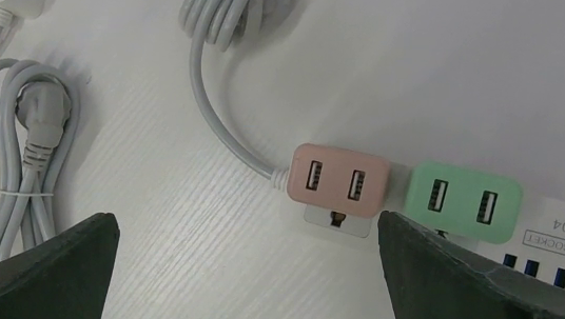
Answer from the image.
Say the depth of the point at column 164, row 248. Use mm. 288 millimeters
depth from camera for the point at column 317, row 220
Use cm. 24 centimeters
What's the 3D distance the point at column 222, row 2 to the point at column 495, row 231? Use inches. 7 inches
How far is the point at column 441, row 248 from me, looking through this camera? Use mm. 110 millimeters
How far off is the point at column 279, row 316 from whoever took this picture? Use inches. 11 inches
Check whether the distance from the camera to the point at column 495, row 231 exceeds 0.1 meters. Yep
